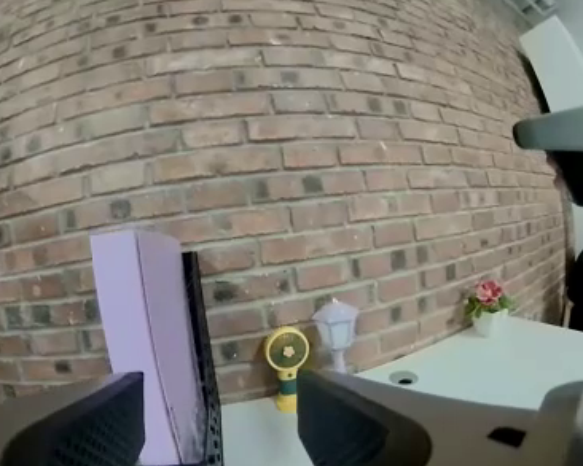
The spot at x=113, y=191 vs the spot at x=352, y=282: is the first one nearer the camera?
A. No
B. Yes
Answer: B
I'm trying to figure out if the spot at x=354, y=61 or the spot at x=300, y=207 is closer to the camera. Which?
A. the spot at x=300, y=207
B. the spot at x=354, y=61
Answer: A
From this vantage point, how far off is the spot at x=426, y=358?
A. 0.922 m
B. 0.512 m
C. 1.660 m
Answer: B
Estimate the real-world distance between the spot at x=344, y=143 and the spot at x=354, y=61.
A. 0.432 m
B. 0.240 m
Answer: B
